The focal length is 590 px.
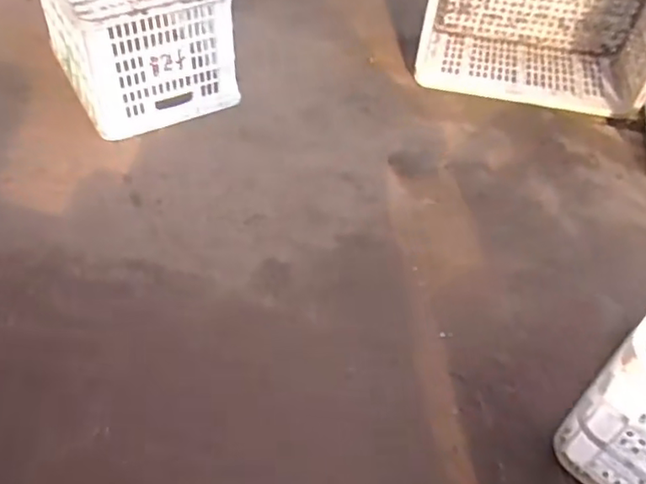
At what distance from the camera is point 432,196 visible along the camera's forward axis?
1190 millimetres

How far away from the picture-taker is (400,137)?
1.306 meters

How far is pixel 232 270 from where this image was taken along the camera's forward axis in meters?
1.041

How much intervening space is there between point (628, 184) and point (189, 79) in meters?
0.938

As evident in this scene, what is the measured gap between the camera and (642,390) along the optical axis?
72.6 cm

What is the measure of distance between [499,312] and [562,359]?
0.117 metres

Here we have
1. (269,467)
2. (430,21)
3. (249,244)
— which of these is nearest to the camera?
(269,467)

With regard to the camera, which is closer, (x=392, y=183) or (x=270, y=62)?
(x=392, y=183)

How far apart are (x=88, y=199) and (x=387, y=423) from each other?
0.716 m

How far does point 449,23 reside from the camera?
1.583m

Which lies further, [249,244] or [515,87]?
[515,87]

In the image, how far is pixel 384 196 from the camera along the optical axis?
3.947ft

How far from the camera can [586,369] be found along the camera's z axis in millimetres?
940

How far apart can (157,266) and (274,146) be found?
15.62 inches

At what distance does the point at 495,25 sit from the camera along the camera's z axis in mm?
1569

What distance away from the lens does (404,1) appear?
1.841 metres

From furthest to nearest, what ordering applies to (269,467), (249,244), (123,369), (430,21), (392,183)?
(430,21) → (392,183) → (249,244) → (123,369) → (269,467)

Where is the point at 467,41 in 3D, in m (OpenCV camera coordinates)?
(0.367, -0.517, 1.570)

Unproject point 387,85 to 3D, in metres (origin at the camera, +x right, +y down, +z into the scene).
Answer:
(0.150, -0.370, 1.421)

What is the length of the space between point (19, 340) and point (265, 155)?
611mm

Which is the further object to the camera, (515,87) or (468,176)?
(515,87)

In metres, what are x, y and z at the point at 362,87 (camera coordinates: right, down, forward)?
(0.090, -0.363, 1.413)

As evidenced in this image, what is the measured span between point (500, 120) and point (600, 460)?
0.782 metres
